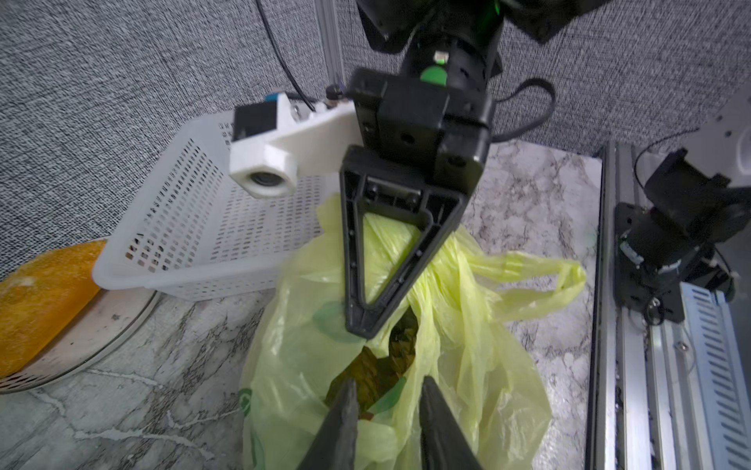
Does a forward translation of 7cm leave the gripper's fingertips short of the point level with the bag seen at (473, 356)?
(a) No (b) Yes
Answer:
a
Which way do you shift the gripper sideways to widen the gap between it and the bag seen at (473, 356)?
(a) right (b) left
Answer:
b
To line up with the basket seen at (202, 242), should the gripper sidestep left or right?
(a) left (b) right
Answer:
a
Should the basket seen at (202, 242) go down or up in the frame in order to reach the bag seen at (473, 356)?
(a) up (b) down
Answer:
b
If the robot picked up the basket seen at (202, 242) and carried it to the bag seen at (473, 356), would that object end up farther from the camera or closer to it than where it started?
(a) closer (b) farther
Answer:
a
